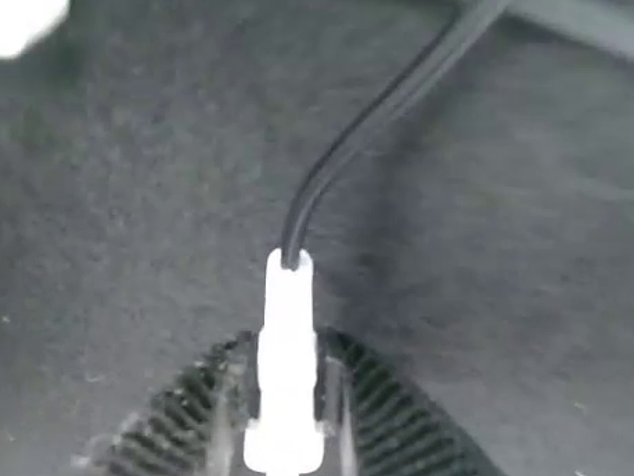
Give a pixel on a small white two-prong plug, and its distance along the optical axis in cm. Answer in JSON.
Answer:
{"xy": [285, 296], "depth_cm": 11.9}

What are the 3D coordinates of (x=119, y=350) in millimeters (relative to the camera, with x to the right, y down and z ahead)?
(-49, 28, 156)

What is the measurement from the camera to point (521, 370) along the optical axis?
148 mm

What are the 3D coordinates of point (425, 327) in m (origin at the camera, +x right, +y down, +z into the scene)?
(0.025, 0.021, 0.143)

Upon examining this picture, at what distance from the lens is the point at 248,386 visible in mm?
116

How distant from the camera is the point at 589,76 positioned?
108mm

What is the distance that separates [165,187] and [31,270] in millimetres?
41

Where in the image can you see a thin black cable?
(373, 125)

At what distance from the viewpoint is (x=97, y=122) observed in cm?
12.1

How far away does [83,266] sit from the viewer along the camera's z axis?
142 mm

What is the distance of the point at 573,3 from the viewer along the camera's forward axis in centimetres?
10.1

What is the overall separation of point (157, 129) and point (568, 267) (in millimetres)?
87

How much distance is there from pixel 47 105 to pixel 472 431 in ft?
0.410

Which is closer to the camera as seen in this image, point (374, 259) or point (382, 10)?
point (382, 10)

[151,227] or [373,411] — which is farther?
[151,227]

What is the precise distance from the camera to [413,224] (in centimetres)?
12.8

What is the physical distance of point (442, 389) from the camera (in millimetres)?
154

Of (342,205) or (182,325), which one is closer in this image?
(342,205)

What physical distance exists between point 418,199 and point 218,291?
50 mm
